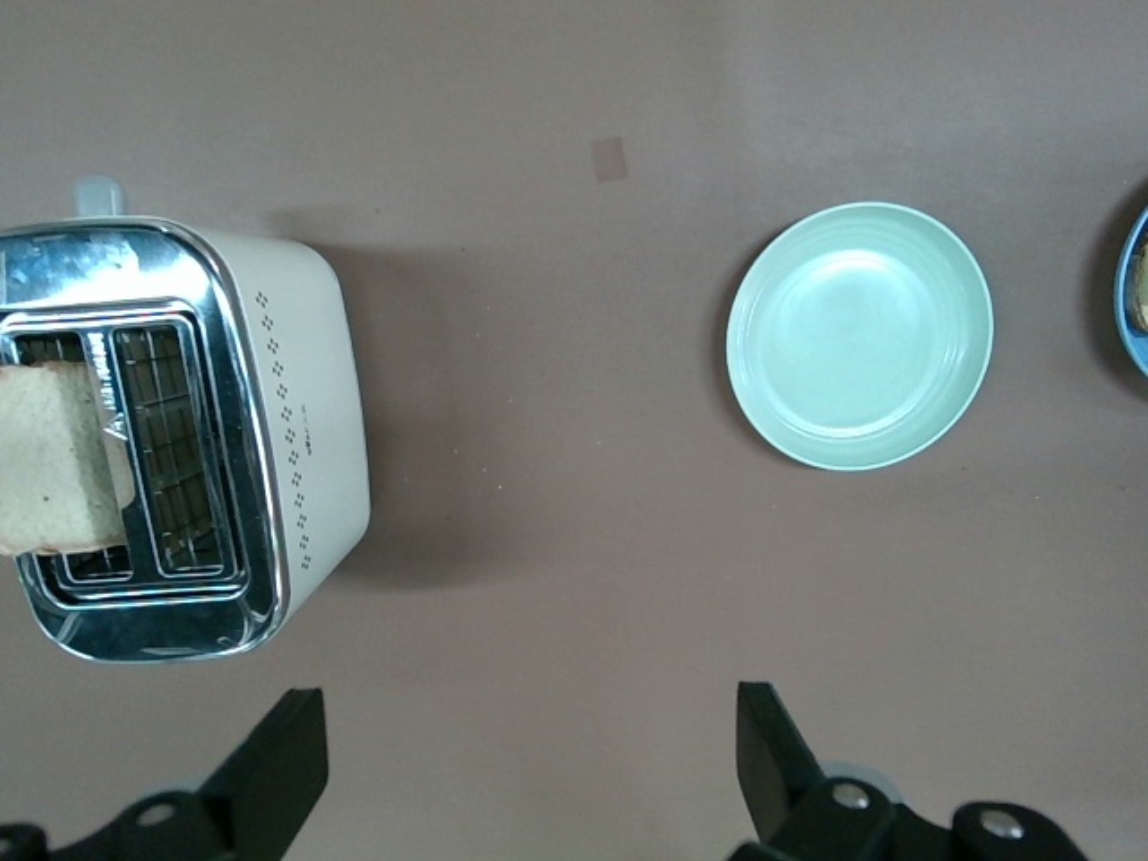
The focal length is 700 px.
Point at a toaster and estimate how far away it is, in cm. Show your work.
Pixel: (208, 336)
Edge pixels: (168, 220), (203, 657)
Apparent size = √((203 - 168)² + (657 - 220)²) = 438 px
Actual size ≈ 24.7 cm
Depth = focal length × actual size / apparent size = 700 × 24.7 / 438 = 39.5 cm
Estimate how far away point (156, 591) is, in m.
0.39
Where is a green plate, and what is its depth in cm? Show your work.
Pixel: (858, 339)
Edge pixels: (860, 203), (860, 469)
Apparent size = 469 - 203 = 266 px
Actual size ≈ 19.9 cm
Depth = focal length × actual size / apparent size = 700 × 19.9 / 266 = 52.4 cm
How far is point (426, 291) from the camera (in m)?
0.53
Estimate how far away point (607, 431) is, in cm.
55.6
